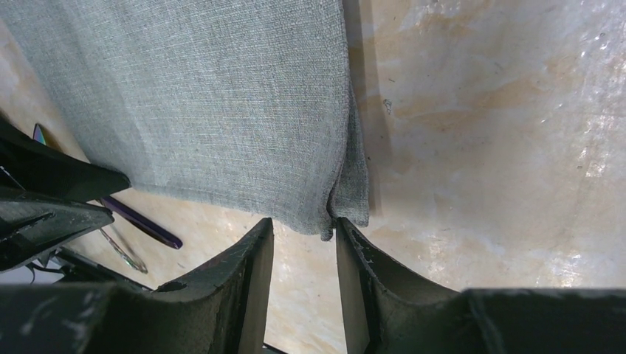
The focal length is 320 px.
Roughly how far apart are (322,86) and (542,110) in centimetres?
8.2

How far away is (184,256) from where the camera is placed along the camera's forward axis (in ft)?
1.026

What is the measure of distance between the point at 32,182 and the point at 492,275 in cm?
33.1

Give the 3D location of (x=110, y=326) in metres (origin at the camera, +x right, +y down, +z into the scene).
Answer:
(-0.021, 0.015, 0.032)

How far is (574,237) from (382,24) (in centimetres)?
10.9

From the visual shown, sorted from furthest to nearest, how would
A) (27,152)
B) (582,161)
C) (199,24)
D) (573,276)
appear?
(27,152) → (199,24) → (573,276) → (582,161)

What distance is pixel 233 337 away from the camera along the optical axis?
7.0 centimetres

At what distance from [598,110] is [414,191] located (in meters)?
0.069

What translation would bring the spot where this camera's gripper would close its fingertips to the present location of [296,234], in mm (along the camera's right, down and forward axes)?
(-7, 15, 56)

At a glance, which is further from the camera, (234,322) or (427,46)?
(427,46)

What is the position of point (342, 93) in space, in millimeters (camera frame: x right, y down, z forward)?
(12, -36, 135)

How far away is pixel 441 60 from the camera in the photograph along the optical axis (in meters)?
0.114

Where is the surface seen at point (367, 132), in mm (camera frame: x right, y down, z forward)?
(24, -21, 143)

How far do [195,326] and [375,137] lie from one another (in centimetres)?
11.2

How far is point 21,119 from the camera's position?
345 millimetres

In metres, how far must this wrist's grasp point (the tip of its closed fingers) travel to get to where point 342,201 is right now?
0.025

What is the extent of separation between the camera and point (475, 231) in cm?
14.1

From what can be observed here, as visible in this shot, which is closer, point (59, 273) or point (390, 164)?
point (390, 164)

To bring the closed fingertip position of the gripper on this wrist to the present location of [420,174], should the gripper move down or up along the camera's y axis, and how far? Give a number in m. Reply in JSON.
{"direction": "up", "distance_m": 0.023}

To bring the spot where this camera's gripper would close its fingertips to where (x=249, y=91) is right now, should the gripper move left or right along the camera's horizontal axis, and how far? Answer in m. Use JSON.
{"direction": "left", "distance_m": 0.028}

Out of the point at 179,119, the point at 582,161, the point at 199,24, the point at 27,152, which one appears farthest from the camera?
the point at 27,152

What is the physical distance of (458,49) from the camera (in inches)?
4.30

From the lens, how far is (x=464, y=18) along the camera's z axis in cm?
10.4

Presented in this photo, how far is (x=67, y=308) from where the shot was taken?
31 mm

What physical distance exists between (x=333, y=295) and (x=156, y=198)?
175 millimetres

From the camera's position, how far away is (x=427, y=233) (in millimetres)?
154

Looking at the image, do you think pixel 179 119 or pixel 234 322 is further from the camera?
pixel 179 119
